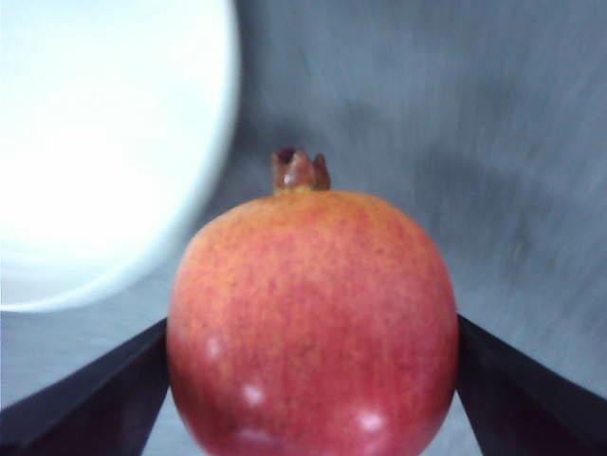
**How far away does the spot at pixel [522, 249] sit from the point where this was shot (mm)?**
173 mm.

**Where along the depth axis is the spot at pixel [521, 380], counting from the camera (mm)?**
88 mm.

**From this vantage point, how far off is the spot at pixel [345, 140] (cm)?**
17.5 cm.

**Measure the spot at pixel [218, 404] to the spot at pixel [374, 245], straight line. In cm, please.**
4.5 cm.

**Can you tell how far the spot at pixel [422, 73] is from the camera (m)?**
0.168 m.

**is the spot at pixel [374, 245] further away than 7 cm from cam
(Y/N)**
Y.

